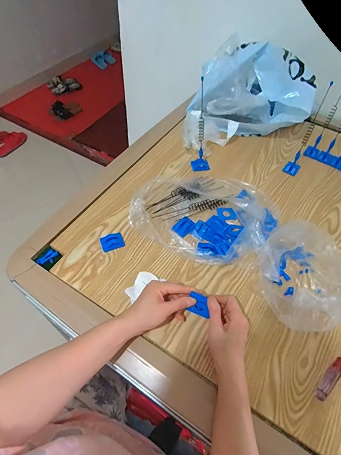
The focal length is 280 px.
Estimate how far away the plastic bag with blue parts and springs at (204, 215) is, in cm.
59.5
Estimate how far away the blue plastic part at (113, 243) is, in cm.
57.0
